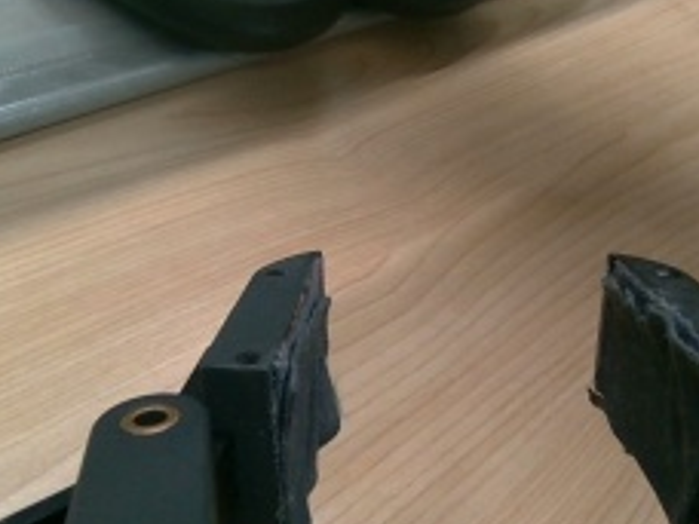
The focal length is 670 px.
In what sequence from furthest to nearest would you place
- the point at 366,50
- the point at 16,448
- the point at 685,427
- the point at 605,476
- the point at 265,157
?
the point at 366,50, the point at 265,157, the point at 605,476, the point at 16,448, the point at 685,427

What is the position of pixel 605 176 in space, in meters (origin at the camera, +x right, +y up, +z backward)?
(0.116, 0.039, -0.295)

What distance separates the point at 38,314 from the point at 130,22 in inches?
5.38

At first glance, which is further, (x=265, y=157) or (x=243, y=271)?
(x=265, y=157)

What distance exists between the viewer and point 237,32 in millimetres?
257

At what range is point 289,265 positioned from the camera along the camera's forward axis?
106 millimetres

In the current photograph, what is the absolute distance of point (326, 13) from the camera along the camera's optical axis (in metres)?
0.27

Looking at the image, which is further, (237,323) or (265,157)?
(265,157)

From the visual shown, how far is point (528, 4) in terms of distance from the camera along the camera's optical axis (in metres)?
0.38

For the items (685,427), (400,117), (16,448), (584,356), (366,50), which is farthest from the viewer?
(366,50)

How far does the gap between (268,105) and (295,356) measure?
208 millimetres

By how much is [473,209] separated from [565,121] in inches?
3.45

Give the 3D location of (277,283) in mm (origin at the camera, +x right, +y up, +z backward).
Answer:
(-10, -3, -98)

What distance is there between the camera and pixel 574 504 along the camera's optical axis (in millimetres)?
193

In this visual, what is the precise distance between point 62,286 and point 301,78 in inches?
5.47

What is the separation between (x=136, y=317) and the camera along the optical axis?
205 millimetres

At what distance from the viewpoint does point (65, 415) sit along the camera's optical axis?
182mm

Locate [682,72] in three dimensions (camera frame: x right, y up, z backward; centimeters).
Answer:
(18.9, 10.8, -36.9)

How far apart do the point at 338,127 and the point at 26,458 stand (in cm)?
16.8

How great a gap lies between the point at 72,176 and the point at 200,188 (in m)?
0.04

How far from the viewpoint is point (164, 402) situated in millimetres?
75

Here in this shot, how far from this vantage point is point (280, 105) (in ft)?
0.91
